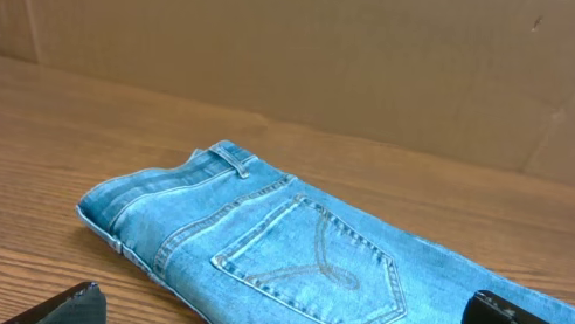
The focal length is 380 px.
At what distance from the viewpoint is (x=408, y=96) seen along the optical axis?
1.884 ft

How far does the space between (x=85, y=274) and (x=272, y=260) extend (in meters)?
0.14

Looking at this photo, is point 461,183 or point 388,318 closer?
point 388,318

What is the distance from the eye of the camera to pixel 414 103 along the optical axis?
0.58m

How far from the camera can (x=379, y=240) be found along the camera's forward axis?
1.193 ft

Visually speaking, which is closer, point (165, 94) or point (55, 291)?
point (55, 291)

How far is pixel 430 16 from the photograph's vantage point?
20.31 inches

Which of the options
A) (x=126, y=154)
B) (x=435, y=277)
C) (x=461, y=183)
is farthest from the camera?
(x=461, y=183)

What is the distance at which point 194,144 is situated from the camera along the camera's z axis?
0.48m

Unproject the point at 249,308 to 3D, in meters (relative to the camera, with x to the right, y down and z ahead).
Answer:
(-0.026, 0.099, 0.255)

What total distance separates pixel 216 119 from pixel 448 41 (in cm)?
34.5

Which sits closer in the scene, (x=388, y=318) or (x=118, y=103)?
(x=388, y=318)

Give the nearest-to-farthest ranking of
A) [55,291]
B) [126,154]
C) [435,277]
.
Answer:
[55,291]
[435,277]
[126,154]

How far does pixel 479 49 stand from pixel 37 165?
22.32 inches

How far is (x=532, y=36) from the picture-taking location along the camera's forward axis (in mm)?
516

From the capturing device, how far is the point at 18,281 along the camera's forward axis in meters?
0.27

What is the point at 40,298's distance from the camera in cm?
25.6

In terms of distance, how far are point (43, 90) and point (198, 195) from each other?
356 mm

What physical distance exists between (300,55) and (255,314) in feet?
1.32

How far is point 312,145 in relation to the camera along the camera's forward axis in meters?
0.55

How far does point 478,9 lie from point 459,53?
0.06 m

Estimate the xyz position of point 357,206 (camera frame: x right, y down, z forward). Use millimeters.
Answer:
(80, 51, 435)

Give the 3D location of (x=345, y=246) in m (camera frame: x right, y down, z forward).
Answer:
(0.052, 0.076, 0.342)
